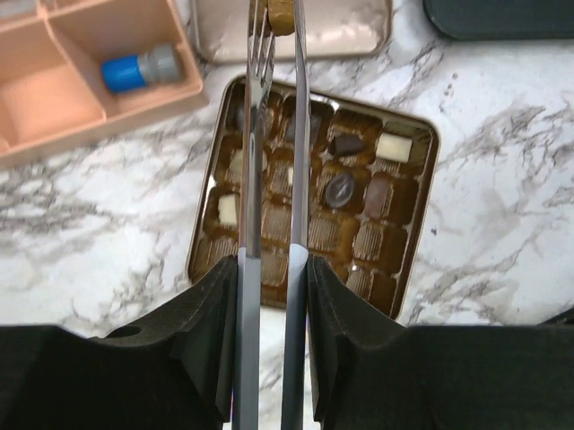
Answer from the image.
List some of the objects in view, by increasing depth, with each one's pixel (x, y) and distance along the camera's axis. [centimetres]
- blue gray cylinder: [160, 64], 29.4 cm
- beige tray: [54, 98], 29.6 cm
- white chocolate piece: [236, 163], 30.2 cm
- dark chocolate piece: [345, 144], 30.5 cm
- dark chocolate piece: [340, 190], 30.7 cm
- white chocolate piece: [227, 204], 31.0 cm
- brown chocolate tray: [370, 241], 31.1 cm
- dark chocolate piece: [378, 191], 31.2 cm
- white chocolate piece: [391, 147], 32.1 cm
- beige tray: [334, 28], 33.3 cm

